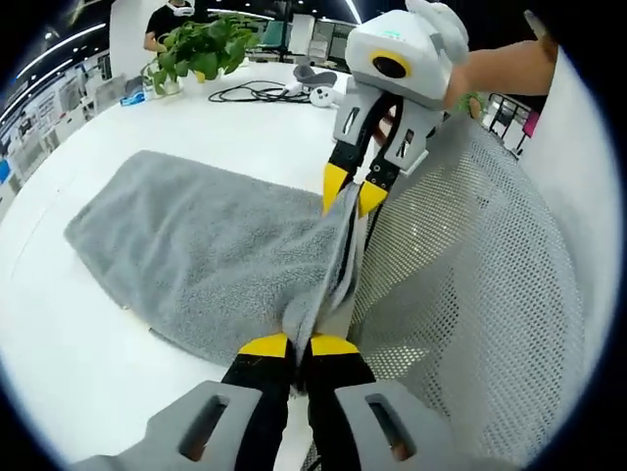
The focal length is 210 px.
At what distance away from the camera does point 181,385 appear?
0.353ft

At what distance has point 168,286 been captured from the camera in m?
0.13

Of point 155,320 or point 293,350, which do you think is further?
point 155,320

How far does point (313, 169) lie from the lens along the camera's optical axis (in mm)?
285

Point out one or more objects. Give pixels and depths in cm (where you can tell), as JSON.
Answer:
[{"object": "towel", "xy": [206, 261], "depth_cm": 14.9}, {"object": "plant", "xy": [200, 45]}, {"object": "counter", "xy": [59, 342]}]

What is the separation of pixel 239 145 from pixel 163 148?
147 mm

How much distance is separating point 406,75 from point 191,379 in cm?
26.6

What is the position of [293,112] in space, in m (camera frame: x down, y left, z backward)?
(-0.298, 0.030, -0.424)

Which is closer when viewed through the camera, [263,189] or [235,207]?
[235,207]

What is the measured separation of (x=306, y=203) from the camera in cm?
21.4

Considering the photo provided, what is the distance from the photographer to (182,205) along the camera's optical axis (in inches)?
7.38

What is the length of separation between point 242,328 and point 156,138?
1.330 feet

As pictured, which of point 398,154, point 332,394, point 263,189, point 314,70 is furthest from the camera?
point 314,70

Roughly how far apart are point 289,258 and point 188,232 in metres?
0.10

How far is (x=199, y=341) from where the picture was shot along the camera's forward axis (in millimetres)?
115

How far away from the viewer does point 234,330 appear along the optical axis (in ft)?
0.40

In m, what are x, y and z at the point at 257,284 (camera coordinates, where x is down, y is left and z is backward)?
(0.030, 0.033, -0.136)

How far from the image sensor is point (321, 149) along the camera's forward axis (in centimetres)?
32.6
